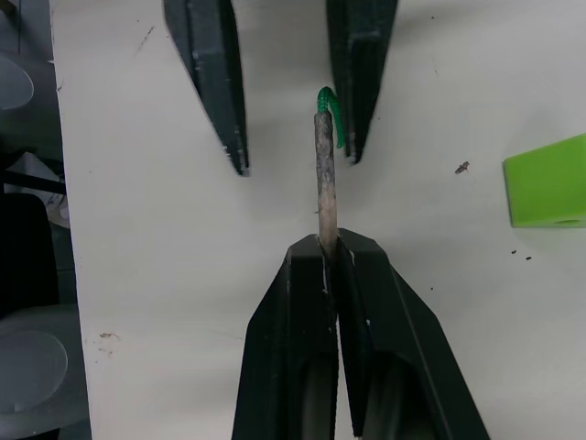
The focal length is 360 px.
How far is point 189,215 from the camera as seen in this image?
14.4cm

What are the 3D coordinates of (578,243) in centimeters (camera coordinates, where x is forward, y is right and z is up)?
(14.1, 11.4, -1.1)

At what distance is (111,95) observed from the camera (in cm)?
15.8

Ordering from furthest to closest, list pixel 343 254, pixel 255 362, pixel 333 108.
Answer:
pixel 333 108
pixel 343 254
pixel 255 362

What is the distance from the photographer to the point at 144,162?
15.0 centimetres

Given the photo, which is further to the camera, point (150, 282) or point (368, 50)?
point (150, 282)

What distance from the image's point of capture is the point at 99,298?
0.14 m

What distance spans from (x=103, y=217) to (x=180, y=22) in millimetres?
91

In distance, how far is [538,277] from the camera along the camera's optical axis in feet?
0.45

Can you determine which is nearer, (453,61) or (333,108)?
(333,108)

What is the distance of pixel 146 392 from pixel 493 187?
6.19 inches

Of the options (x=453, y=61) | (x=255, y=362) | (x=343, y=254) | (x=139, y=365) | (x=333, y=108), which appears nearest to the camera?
(x=255, y=362)

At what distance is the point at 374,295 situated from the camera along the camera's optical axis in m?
0.07

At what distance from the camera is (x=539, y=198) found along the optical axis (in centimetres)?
13.6

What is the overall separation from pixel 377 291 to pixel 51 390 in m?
0.28

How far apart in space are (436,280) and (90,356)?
0.442ft

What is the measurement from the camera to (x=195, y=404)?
0.13m

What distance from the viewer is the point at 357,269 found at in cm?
7.4

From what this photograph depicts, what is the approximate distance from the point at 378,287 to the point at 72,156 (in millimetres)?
143

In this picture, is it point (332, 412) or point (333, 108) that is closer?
point (332, 412)

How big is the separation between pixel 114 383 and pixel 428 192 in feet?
0.46

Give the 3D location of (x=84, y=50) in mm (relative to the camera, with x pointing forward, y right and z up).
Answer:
(164, -97, 77)

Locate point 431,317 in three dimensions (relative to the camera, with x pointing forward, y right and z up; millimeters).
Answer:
(68, 26, -19)
